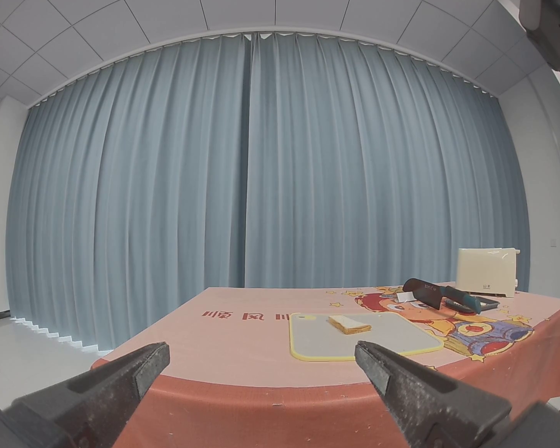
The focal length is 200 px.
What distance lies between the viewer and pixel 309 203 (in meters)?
1.306

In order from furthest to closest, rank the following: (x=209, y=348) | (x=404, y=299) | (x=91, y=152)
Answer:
(x=91, y=152) → (x=404, y=299) → (x=209, y=348)

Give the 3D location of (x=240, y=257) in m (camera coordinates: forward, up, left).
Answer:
(1.228, -0.205, 0.244)

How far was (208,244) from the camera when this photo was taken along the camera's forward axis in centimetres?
122.7

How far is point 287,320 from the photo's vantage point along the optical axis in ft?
1.333

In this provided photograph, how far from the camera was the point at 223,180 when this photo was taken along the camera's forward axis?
127.4 cm

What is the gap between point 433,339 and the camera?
26.6 centimetres

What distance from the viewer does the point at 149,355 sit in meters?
0.068

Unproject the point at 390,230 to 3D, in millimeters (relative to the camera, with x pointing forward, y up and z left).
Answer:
(1326, -31, -767)

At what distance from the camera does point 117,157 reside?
1.263 metres

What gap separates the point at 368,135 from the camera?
141.4cm

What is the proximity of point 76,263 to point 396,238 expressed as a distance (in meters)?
2.484

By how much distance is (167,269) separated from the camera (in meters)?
1.221

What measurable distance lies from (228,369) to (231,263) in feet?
3.350

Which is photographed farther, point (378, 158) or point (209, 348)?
point (378, 158)

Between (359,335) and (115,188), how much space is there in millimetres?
1738

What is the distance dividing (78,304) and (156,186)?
125.1cm

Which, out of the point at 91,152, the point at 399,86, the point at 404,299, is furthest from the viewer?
the point at 399,86

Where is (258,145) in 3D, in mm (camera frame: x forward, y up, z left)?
(1322, 530, 135)

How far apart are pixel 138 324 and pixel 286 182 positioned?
1.487 meters

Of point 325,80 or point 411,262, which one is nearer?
point 411,262

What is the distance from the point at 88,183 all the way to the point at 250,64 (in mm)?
1649
